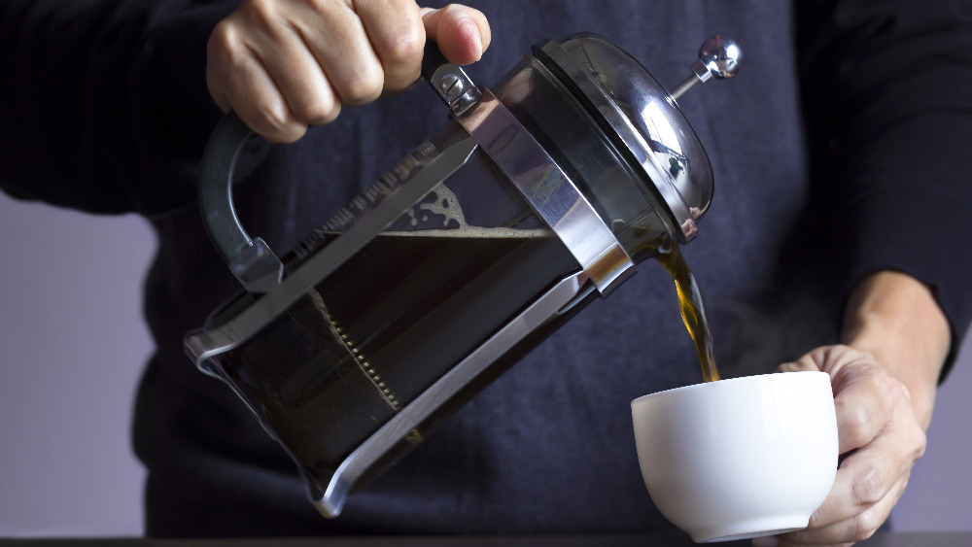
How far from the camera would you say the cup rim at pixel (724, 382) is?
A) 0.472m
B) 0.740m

A)

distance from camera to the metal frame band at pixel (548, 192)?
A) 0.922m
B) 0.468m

B)

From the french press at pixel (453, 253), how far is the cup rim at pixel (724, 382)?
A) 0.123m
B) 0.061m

A)

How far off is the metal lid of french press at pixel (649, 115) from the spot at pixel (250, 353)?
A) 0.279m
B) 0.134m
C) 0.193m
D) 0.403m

C)

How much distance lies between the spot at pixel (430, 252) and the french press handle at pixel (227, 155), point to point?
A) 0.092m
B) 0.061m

A)

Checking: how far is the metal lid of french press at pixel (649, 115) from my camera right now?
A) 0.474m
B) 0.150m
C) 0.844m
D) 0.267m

A)

